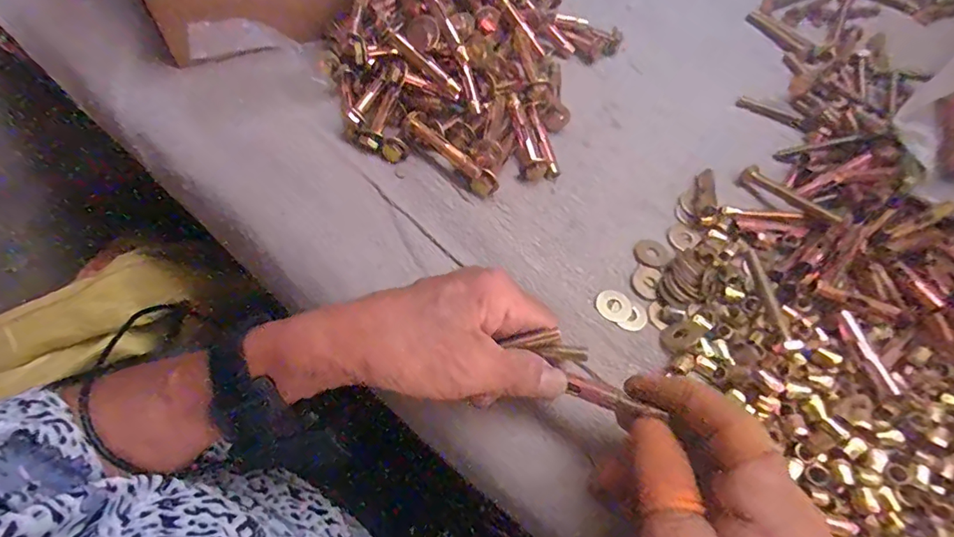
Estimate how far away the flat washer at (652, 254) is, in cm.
30.1
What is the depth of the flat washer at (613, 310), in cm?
28.4
